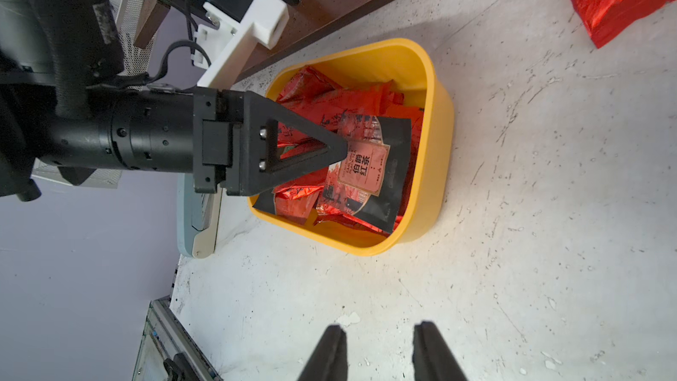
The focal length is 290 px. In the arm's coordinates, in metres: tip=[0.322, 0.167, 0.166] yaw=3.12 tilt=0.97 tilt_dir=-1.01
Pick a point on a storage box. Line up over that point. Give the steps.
Storage box: at (437, 155)
Spot straight below the gripper: (509, 302)
Gap right in the picture ≈ -0.030 m
Gap up in the picture ≈ 0.099 m
Picture right, in the arm's axes = (cos(yaw), sin(yaw)) = (cos(3.12), sin(3.12)) = (-1.000, 0.022)
Picture up, in the arm's axes = (-sin(yaw), cos(yaw)) = (-0.022, -1.000)
Move = gap right · picture right + gap up · picture up = -0.030 · (-1.000, 0.022) + 0.099 · (-0.022, -1.000) = (0.028, -0.100) m
Target = tip + move = (0.322, 0.167) + (0.028, -0.100) = (0.350, 0.067) m
Length of the move = √(0.028² + (-0.100)²) = 0.104 m
Already lined up (within 0.02 m)? 0.104 ≥ 0.02, so no
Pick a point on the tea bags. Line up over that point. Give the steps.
Tea bags: at (310, 92)
Spot straight below the gripper: (509, 302)
Gap right in the picture ≈ -0.168 m
Gap up in the picture ≈ 0.192 m
Picture right, in the arm's axes = (cos(yaw), sin(yaw)) = (cos(3.12), sin(3.12)) = (-1.000, 0.022)
Picture up, in the arm's axes = (-sin(yaw), cos(yaw)) = (-0.022, -1.000)
Move = gap right · picture right + gap up · picture up = -0.168 · (-1.000, 0.022) + 0.192 · (-0.022, -1.000) = (0.164, -0.196) m
Target = tip + move = (0.322, 0.167) + (0.164, -0.196) = (0.486, -0.029) m
Length of the move = √(0.164² + (-0.196)²) = 0.256 m
Already lined up (within 0.02 m)? 0.256 ≥ 0.02, so no
